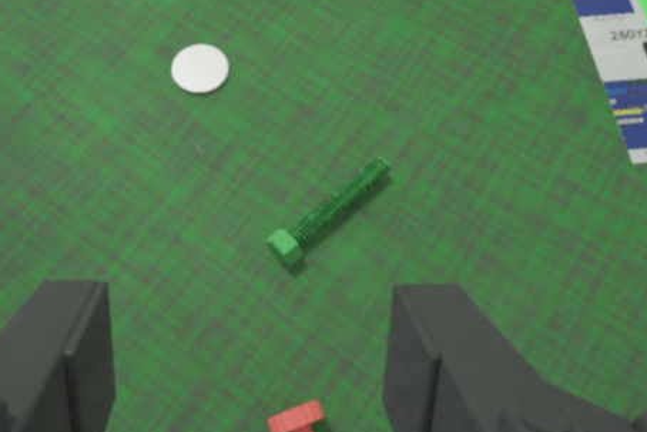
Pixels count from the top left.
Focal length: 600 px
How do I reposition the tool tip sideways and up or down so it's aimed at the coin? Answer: Before approaching the coin, the arm must first move 17 millimeters to the left and 29 millimeters up.
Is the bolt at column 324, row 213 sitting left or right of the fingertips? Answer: In the photo, the bolt at column 324, row 213 is found to the right of the gripper.
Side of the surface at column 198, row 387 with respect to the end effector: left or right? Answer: Relative to the gripper, the surface at column 198, row 387 is on the left.
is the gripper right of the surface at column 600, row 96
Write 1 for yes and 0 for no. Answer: 0
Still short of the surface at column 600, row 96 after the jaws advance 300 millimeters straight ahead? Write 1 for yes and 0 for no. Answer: 0
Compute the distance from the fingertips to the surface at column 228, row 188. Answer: The straight-line distance between the gripper tips and the surface at column 228, row 188 is 98 millimeters.
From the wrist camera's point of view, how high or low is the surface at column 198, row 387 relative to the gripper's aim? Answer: The gripper's vertical error to the surface at column 198, row 387, expressed in its own frame, is 51 millimeters down.
